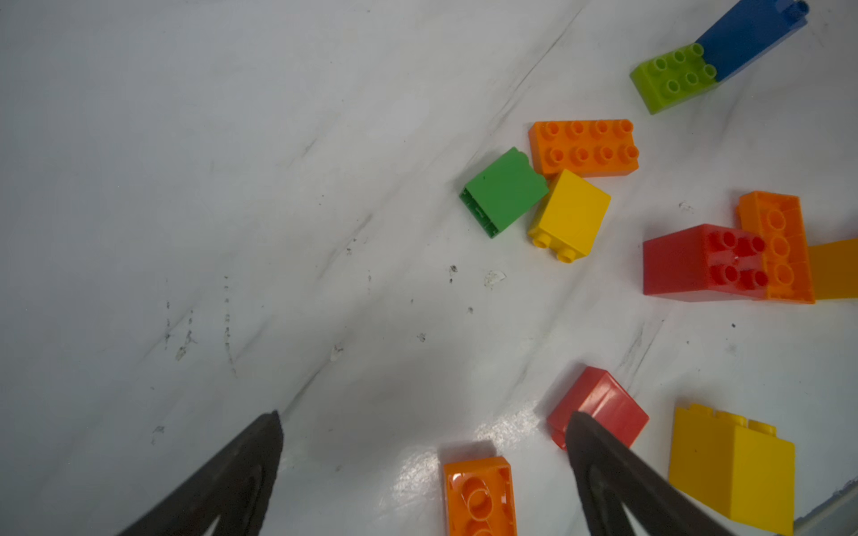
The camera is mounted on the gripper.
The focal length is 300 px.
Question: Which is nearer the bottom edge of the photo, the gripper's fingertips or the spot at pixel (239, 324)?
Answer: The gripper's fingertips are closer to the bottom edge than the spot at pixel (239, 324).

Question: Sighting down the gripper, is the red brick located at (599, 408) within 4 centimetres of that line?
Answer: No.

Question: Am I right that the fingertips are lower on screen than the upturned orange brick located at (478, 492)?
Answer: No.

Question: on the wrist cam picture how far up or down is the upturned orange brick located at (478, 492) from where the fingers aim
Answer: Looks like 6.6 centimetres down.

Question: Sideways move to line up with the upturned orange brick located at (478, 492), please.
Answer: Something like 2.5 centimetres to the right.

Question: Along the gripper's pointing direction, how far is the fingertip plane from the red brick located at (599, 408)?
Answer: The red brick located at (599, 408) is 4.1 centimetres ahead.

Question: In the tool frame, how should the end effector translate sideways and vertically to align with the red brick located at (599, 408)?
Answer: The sideways and vertical offset from the gripper's axis to the red brick located at (599, 408) is 8.7 centimetres to the right and 4.2 centimetres down.

